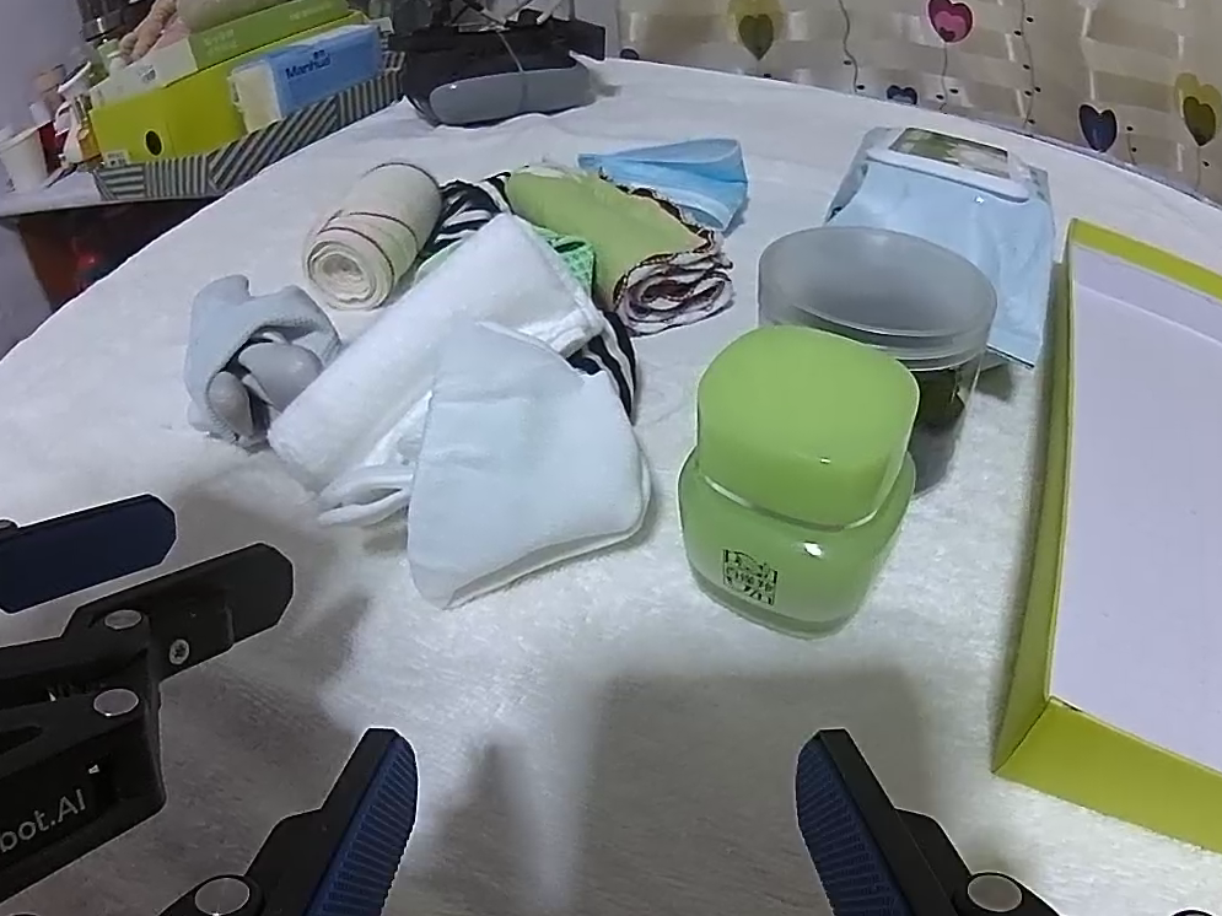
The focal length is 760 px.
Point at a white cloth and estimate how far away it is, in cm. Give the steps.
Location: (532, 464)
Edge pixels: (413, 483), (620, 403)
Span in the image = √((620 − 413)² + (483 − 403)²) = 222 px
Actual span ≈ 5.5 cm
Distance = focal length × actual span / span in the image = 760 × 5.5 / 222 = 18.8 cm
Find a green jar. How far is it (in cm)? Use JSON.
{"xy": [798, 469], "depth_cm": 14.8}
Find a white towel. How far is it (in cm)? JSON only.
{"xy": [505, 281], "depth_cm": 21.1}
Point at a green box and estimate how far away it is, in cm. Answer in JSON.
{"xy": [1132, 630], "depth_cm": 17.2}
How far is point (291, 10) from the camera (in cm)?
55.0
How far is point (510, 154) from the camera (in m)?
0.439
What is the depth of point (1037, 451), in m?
0.223
